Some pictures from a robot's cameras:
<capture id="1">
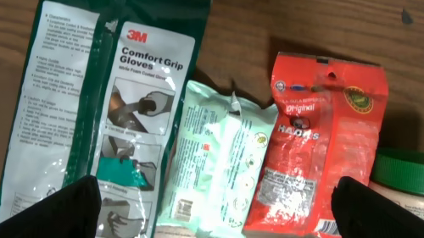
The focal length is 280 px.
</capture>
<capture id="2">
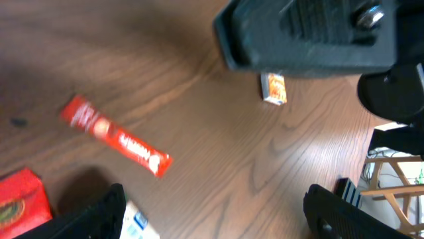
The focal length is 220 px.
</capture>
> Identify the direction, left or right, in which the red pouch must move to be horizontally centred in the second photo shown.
Right
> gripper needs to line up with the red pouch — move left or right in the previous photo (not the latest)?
Right
